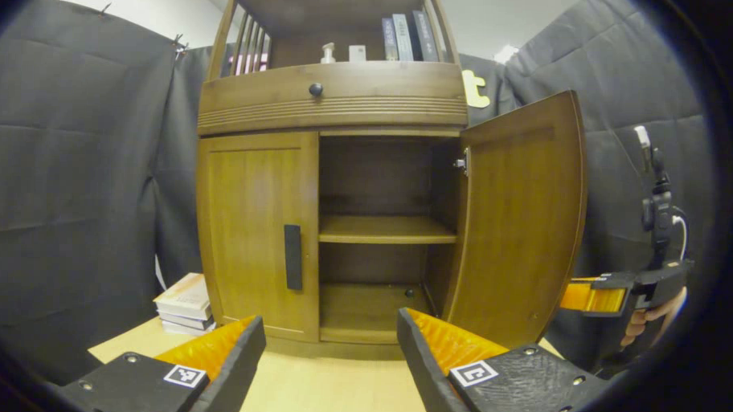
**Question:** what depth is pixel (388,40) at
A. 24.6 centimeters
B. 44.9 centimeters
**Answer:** A.

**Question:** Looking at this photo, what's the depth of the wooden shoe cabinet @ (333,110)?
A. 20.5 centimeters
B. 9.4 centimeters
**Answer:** A.

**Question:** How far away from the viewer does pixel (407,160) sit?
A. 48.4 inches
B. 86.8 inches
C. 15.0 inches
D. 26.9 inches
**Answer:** C.

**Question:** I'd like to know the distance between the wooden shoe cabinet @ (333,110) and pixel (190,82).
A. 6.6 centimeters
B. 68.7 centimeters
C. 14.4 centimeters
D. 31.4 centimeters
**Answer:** B.

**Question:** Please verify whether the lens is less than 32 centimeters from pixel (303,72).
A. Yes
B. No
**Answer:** A.

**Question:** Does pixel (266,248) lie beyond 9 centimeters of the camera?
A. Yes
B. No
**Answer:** A.

